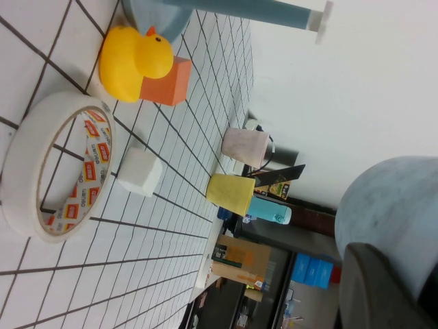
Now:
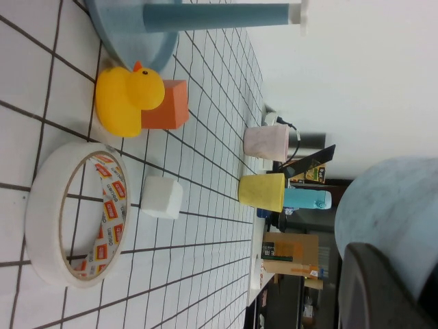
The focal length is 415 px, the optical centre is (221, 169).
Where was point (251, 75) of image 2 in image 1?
[244, 76]
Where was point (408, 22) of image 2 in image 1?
[404, 62]
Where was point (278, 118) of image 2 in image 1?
[258, 126]
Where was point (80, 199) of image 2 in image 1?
[62, 152]
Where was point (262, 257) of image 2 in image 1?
[212, 258]
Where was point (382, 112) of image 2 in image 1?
[357, 143]
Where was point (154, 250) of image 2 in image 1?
[119, 224]
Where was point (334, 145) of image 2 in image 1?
[304, 165]
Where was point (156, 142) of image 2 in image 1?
[146, 115]
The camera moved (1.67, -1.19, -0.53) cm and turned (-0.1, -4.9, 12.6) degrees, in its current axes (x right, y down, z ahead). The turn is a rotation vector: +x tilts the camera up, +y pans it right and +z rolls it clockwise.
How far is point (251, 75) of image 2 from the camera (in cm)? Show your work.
In image 1: (244, 76)
Lens distortion: small
Corrected for the turn = (244, 76) rotated by (0.1, 4.9, -12.6) degrees = (258, 68)
Disparity in x = 258 - 251 = 7 px, too small to triangulate
Estimated depth: about 91.0 cm
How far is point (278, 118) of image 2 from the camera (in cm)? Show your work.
In image 1: (258, 126)
Lens distortion: small
Corrected for the turn = (258, 126) rotated by (0.1, 4.9, -12.6) degrees = (283, 114)
Disparity in x = 283 - 278 = 5 px, too small to triangulate
Estimated depth: about 135.8 cm
